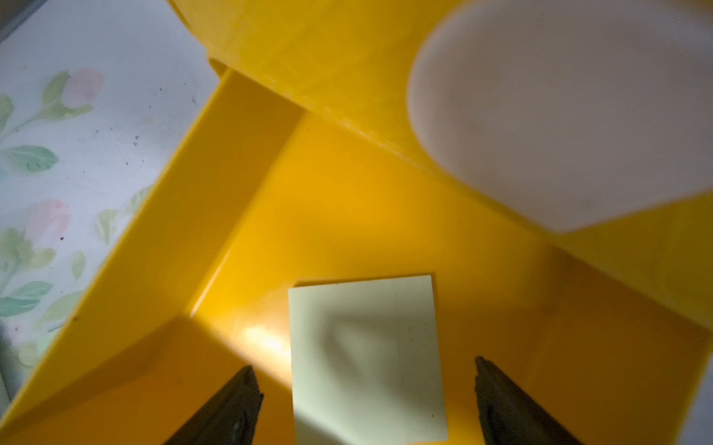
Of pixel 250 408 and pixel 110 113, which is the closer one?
pixel 250 408

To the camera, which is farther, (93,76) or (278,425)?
(93,76)

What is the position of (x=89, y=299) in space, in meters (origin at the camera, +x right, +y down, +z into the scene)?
(-0.097, 0.023, 0.089)

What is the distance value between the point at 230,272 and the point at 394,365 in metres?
0.101

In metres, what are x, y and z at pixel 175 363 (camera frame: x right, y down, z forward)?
(-0.098, 0.066, 0.132)

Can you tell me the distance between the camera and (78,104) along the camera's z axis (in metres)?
0.252

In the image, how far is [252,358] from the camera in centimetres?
13.4

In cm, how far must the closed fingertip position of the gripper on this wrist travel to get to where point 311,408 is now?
5.4

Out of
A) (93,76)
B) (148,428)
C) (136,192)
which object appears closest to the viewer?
(148,428)

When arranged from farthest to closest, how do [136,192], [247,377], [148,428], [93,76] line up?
[93,76], [136,192], [148,428], [247,377]

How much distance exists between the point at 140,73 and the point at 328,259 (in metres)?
0.293

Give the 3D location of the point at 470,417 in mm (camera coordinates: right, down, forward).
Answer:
(57, 90, 129)

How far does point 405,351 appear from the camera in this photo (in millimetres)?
131

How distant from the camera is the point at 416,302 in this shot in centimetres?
13.4

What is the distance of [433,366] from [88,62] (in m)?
0.417

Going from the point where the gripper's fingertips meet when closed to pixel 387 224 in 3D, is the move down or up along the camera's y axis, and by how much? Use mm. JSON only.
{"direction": "up", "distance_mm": 54}

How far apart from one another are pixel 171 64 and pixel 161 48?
0.023 metres

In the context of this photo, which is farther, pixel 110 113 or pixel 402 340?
pixel 110 113

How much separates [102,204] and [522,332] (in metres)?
0.347

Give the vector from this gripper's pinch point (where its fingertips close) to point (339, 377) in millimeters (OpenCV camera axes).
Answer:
(-11, 21, 35)

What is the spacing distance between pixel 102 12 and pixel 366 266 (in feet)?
1.303

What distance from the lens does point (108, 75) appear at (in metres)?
0.258

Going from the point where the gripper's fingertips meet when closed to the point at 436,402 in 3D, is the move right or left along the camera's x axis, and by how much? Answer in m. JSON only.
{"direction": "right", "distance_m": 0.039}

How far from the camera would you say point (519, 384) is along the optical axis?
0.423 feet

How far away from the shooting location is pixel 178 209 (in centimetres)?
10.3

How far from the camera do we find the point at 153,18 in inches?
10.70

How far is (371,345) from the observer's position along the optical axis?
132mm
